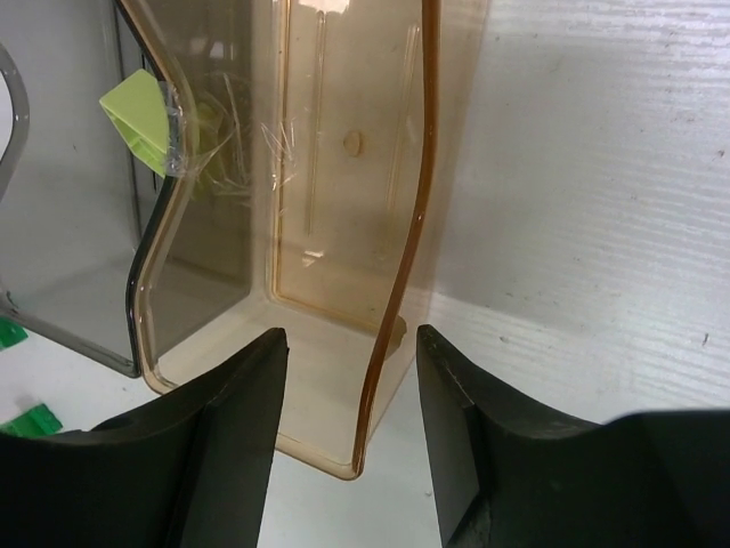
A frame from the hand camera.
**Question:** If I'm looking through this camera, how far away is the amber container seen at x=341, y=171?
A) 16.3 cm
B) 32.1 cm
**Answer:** A

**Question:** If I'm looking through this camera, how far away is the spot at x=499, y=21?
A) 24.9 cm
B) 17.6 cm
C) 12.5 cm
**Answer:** C

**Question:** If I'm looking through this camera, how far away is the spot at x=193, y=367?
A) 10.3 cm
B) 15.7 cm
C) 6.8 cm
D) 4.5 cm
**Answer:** B

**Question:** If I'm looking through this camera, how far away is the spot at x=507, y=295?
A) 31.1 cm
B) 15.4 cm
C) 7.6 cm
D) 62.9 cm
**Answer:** B

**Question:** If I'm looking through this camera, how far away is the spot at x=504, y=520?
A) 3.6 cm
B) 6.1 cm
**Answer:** B

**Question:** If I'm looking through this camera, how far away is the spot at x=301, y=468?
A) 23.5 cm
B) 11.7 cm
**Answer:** A

